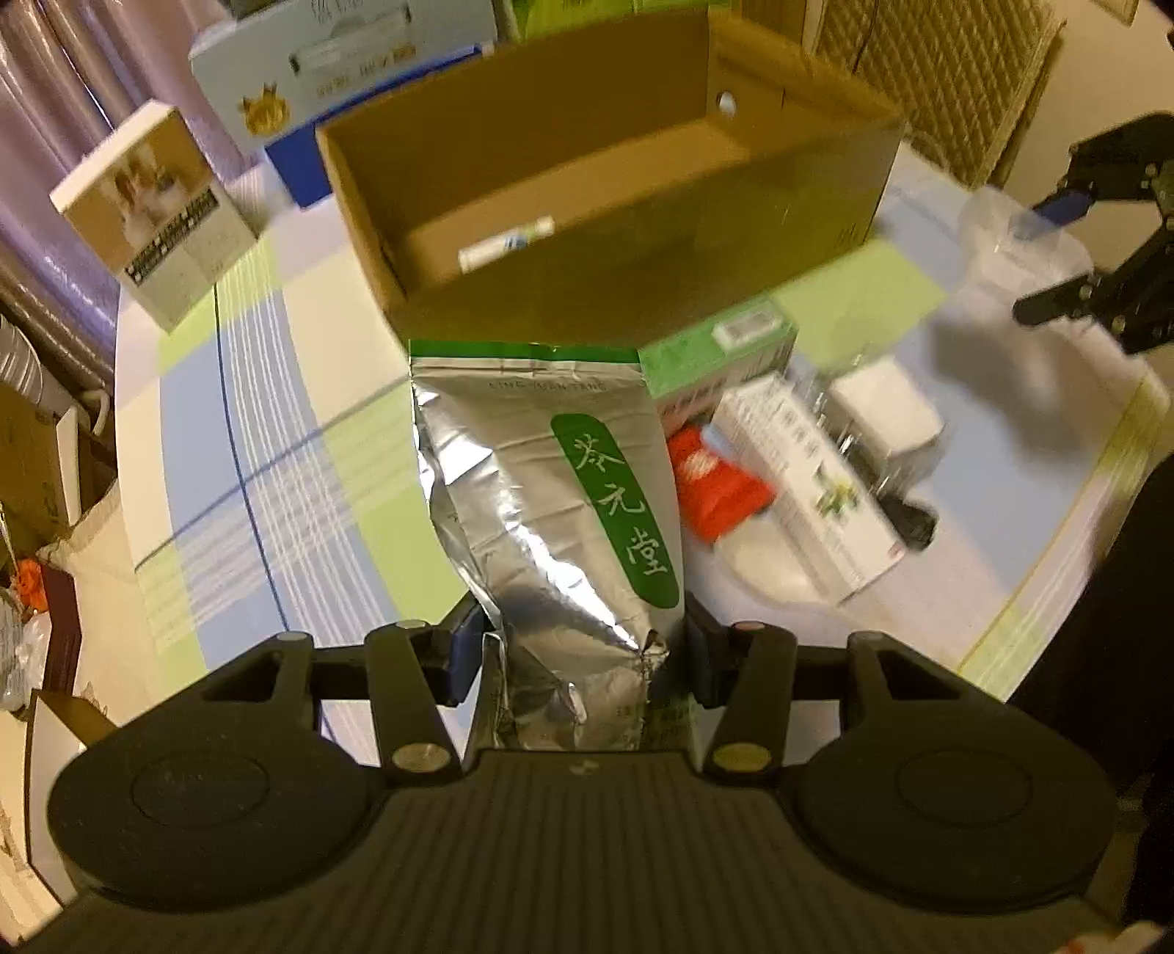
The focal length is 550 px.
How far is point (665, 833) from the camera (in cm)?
4.8
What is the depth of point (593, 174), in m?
0.418
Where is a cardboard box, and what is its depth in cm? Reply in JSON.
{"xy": [695, 183], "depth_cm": 23.0}
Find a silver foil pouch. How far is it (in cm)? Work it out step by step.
Pixel: (544, 459)
Edge pixels: (446, 550), (679, 534)
Size in pixels = √((679 − 446)² + (550 − 534)²) = 234 px
True size ≈ 5.9 cm
Depth = focal length × true size / size in pixels = 550 × 5.9 / 234 = 13.9 cm
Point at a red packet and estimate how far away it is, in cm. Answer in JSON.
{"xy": [719, 494], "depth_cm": 26.8}
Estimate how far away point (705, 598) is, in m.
0.273
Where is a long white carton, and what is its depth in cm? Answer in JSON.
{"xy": [845, 541], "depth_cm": 24.5}
